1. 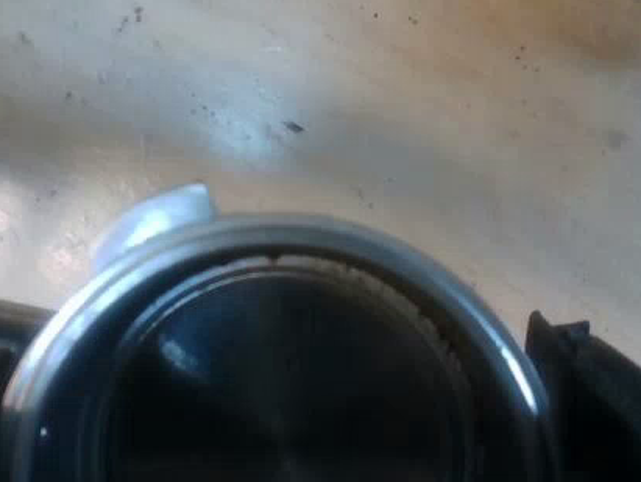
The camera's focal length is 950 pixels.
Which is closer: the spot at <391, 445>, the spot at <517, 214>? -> The spot at <391, 445>.
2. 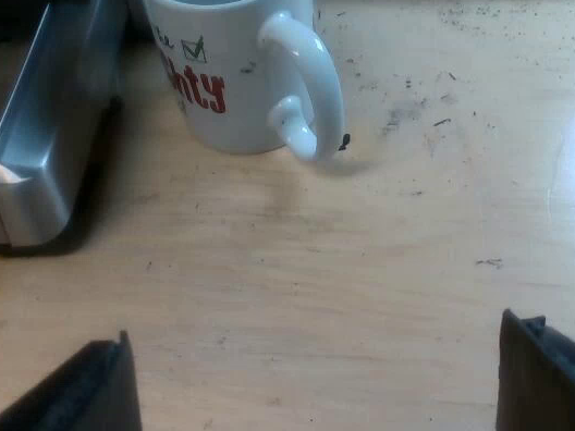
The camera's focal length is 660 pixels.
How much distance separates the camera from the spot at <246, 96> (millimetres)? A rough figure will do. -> 324 millimetres.
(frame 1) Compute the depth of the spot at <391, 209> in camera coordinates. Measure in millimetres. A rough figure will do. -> 257 millimetres.
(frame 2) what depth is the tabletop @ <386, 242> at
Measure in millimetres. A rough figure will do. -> 319 millimetres.
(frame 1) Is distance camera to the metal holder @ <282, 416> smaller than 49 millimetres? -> No.
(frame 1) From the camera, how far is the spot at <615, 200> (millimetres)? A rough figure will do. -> 255 millimetres.
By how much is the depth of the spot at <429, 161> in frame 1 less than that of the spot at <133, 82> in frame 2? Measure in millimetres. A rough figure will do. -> 152 millimetres.
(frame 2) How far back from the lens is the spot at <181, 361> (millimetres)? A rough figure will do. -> 294 millimetres.
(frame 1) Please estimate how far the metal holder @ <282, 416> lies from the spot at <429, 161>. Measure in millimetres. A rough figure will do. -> 157 millimetres.
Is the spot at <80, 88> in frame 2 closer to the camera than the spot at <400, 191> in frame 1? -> No.
